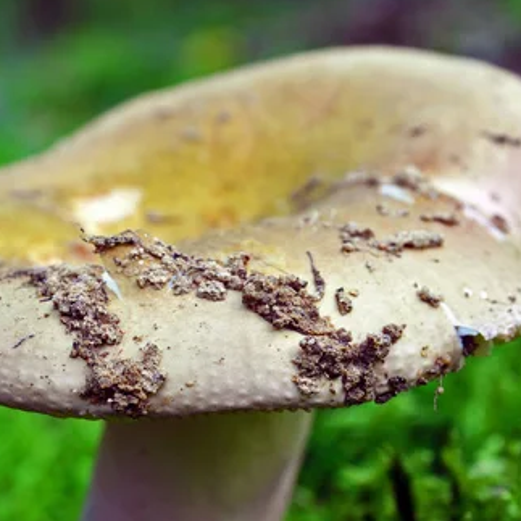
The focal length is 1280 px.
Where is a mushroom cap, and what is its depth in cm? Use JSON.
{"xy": [215, 247], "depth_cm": 15.2}
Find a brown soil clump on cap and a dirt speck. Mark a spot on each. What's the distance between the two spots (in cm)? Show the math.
Brown soil clump on cap: at (220, 279), depth ≈ 14.3 cm
Dirt speck: at (345, 363), depth ≈ 13.6 cm
Offset in the image plane ≈ 1.6 cm
Depth offset = 14.3 - 13.6 = 0.7 cm
Distance = √(offset in the image plane² + depth offset²) = √(1.6² + 0.7²) = 1.7 cm
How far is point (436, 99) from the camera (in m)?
0.18
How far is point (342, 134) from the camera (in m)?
0.19
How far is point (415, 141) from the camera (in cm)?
17.4
